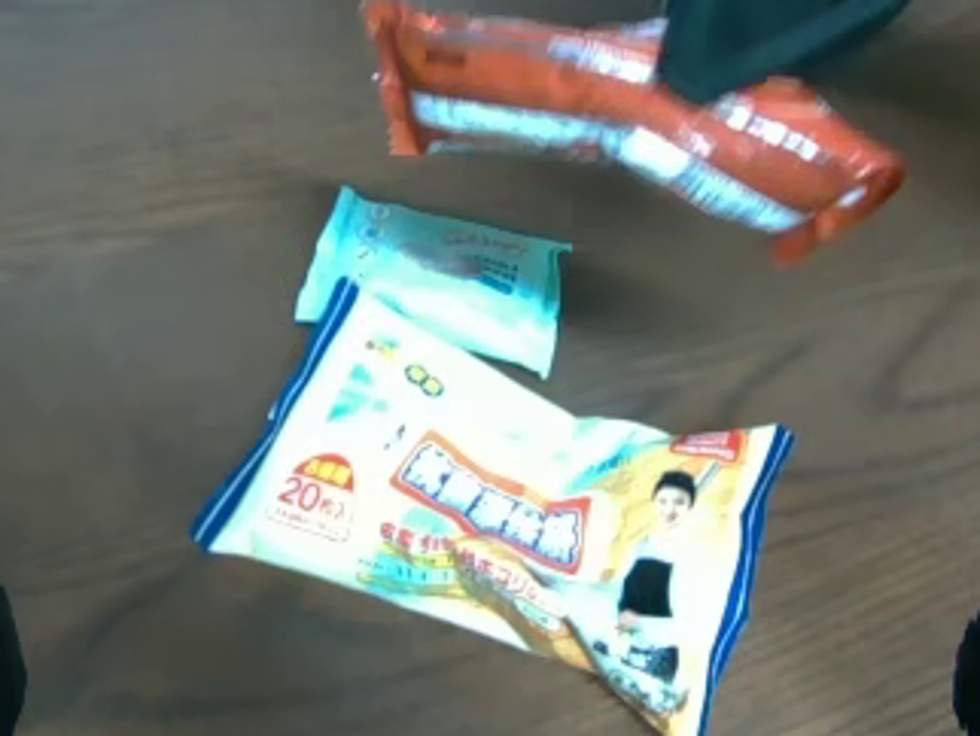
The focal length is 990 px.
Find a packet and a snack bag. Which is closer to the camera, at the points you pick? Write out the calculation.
Packet: pixel (546, 527), depth ≈ 39.7 cm
Snack bag: pixel (491, 80), depth ≈ 28.7 cm
Depths: 28.7 < 39.7
Closer: snack bag
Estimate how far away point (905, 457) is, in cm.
47.0
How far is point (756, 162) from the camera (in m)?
0.273
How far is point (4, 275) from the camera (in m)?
0.502
